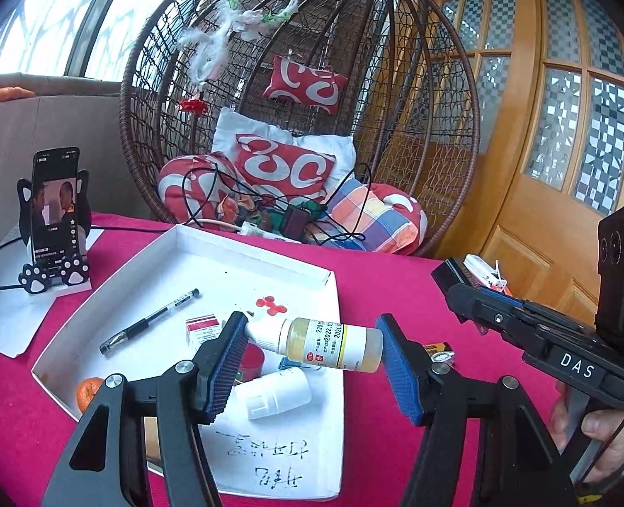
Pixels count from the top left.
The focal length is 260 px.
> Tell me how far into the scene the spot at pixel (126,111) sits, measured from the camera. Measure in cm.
Approximately 33 centimeters.
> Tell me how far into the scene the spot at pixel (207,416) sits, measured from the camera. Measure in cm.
Approximately 6 centimeters.
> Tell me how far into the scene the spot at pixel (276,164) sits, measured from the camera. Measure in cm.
Approximately 84 centimeters.
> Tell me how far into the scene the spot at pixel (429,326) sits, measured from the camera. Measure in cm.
Approximately 38 centimeters.
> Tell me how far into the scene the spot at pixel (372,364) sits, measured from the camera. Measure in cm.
Approximately 10 centimeters.
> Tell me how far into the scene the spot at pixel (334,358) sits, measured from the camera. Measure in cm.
Approximately 10 centimeters.
